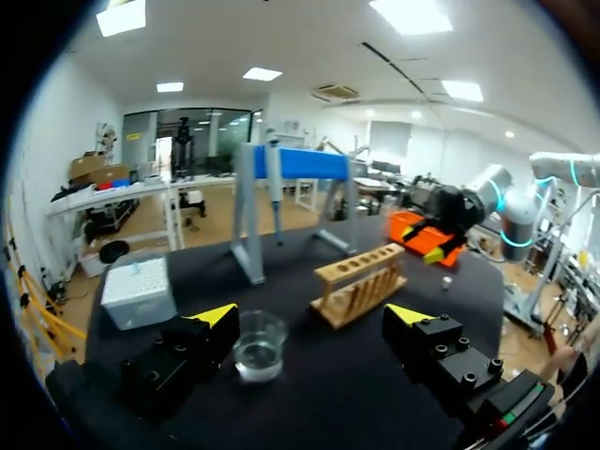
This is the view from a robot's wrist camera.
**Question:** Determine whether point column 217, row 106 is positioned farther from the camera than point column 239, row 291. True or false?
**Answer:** true

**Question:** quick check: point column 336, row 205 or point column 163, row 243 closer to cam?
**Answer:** Weighing point column 336, row 205 against point column 163, row 243 for camera distance, the nearer is point column 163, row 243.

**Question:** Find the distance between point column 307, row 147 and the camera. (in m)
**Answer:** The depth at point column 307, row 147 is 5.05 metres.

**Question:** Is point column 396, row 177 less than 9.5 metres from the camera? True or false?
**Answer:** true

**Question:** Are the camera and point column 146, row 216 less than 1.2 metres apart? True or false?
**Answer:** false

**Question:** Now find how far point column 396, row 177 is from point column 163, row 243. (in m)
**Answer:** Point column 163, row 243 and point column 396, row 177 sit about 5.49 metres from each other.

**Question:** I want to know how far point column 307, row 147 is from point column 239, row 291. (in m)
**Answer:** The real-world distance between point column 307, row 147 and point column 239, row 291 is approximately 5.30 metres.

